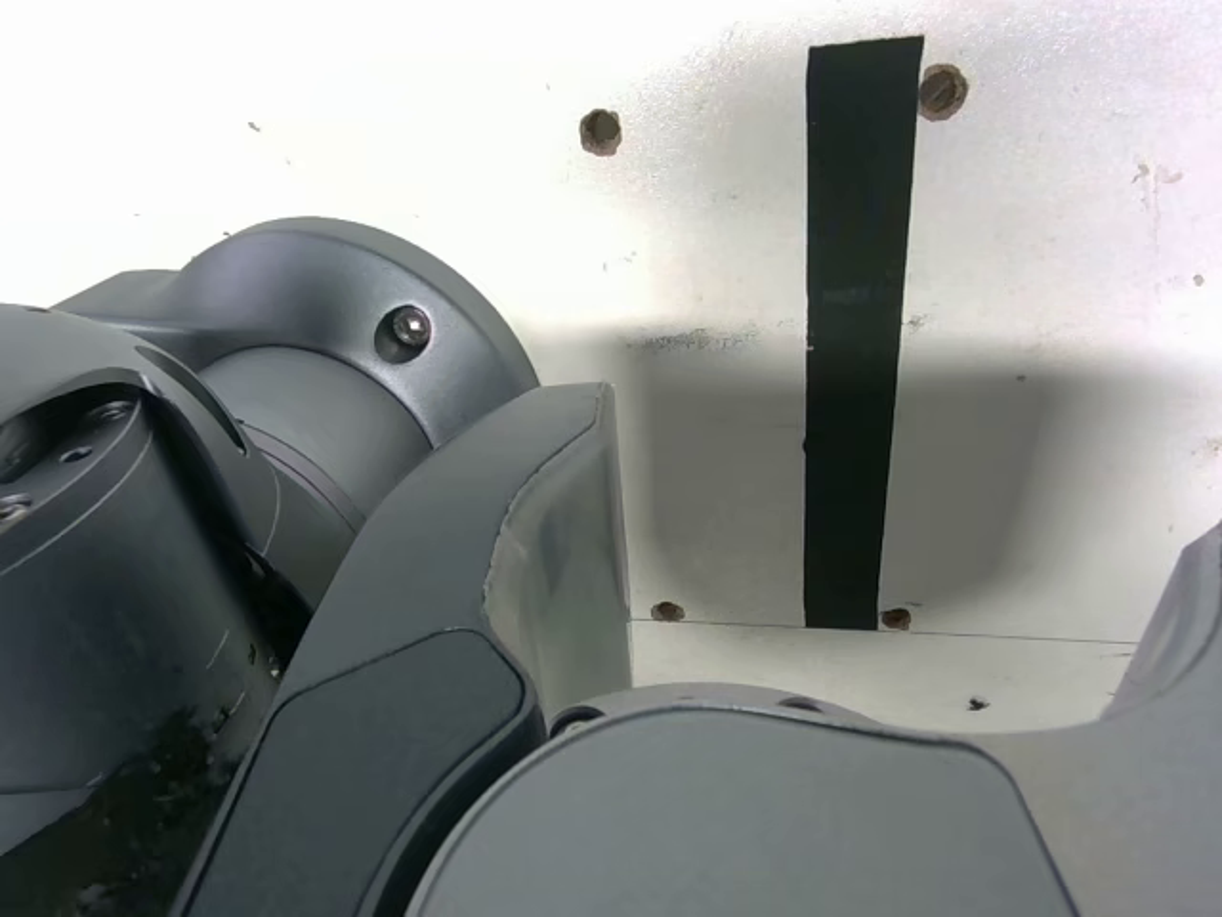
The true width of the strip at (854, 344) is 2 cm.
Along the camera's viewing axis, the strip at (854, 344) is 17 cm out.
